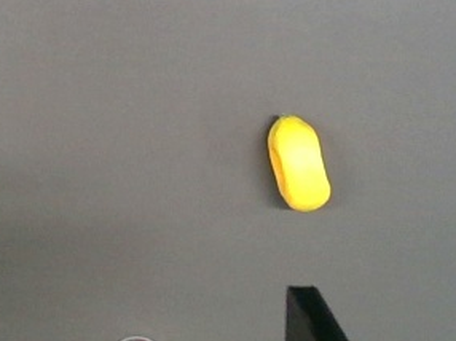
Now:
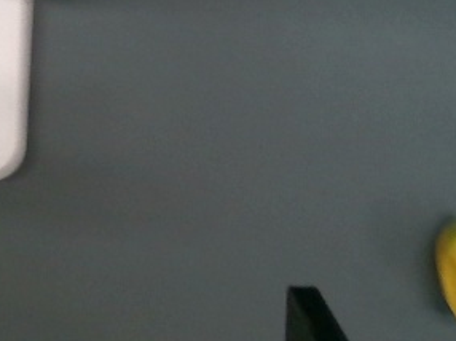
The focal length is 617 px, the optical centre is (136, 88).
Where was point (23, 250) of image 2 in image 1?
out of view
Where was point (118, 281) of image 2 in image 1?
out of view
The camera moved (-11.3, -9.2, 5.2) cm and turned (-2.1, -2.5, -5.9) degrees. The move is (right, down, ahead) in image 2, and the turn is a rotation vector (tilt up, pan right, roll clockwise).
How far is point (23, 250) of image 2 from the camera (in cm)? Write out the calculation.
Same point in image 1: out of view, so can't triangulate
Depth by eye ≈ 54.3 cm
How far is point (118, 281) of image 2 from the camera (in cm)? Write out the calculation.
Same point in image 1: out of view, so can't triangulate
Depth by eye ≈ 54.3 cm
